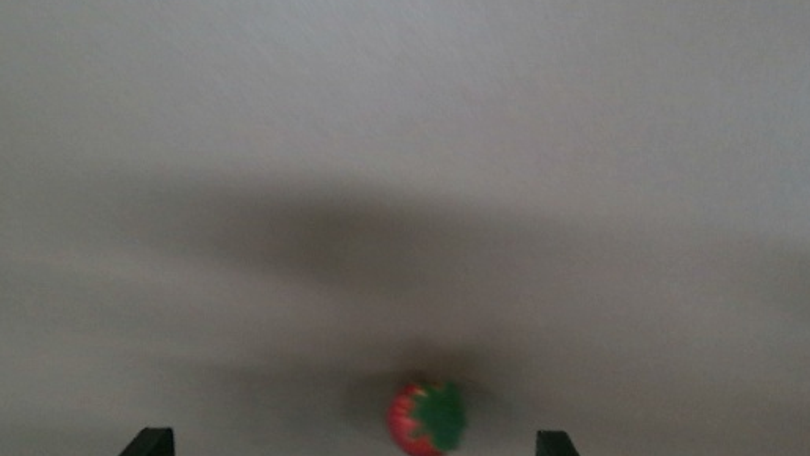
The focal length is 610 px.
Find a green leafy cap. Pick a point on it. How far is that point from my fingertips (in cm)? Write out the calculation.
Where the fingertips would meet: pixel (356, 443), depth ≈ 16.4 cm
Green leafy cap: pixel (425, 419), depth ≈ 23.8 cm
Forward = object depth - fingertip depth = 23.8 - 16.4 = 7.4 cm
Right of the fingertips ≈ 2.2 cm
Down from the fingertips ≈ 1.8 cm
Straight-line distance = √(forward² + right² + down²) = √(7.4² + 2.2² + 1.8²) = 7.9 cm
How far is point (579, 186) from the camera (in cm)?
24.8
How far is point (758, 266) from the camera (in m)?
0.258
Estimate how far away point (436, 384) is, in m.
0.254
